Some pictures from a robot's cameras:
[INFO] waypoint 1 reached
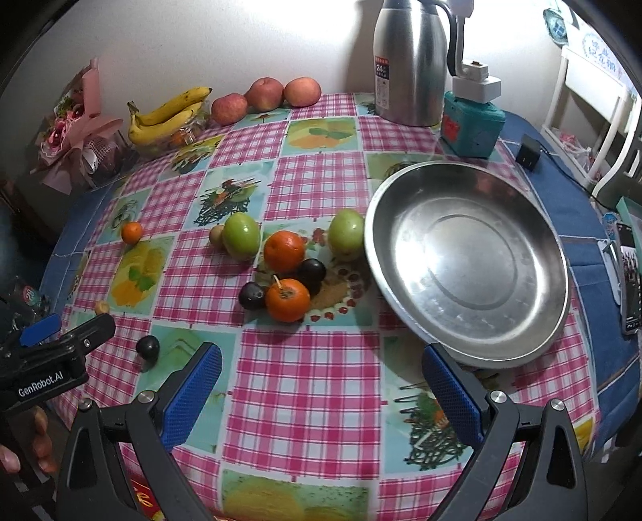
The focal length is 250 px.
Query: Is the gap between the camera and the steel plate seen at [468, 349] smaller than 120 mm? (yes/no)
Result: no
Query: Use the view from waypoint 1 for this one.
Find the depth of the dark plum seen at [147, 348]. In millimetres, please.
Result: 191
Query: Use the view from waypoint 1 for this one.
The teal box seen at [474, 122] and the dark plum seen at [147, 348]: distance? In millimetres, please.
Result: 478
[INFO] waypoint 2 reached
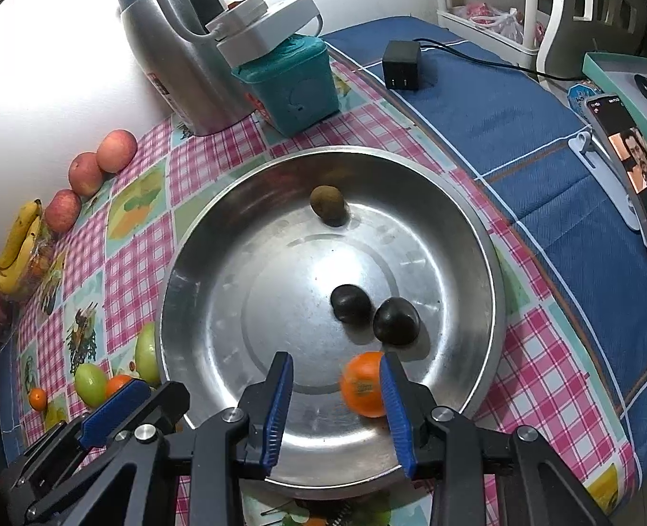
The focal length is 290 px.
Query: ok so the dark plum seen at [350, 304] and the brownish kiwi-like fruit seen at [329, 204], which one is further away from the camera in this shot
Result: brownish kiwi-like fruit
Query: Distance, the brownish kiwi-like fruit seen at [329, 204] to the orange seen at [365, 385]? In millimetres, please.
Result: 127
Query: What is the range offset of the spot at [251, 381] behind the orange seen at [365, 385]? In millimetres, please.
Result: 50
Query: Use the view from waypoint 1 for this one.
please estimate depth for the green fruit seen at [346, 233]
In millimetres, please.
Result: 214
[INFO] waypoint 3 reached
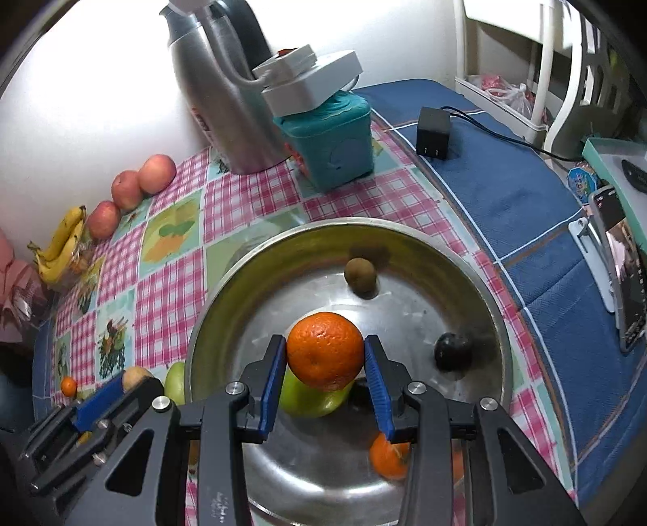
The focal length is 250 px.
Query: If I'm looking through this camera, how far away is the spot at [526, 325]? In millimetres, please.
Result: 149
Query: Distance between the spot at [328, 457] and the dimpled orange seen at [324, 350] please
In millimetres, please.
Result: 105
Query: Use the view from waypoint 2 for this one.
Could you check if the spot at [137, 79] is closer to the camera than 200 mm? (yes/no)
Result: no
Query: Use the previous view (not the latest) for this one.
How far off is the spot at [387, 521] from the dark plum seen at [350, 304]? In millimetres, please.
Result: 138
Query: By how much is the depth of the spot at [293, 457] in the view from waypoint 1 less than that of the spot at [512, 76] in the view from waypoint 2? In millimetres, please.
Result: 91
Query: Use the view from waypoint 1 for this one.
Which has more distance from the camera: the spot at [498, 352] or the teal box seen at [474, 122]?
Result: teal box seen at [474, 122]
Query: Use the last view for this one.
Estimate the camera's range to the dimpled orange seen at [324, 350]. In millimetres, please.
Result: 108
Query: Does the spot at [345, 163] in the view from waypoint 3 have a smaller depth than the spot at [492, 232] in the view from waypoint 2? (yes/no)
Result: no
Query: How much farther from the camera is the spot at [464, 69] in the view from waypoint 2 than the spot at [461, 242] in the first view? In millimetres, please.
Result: 37
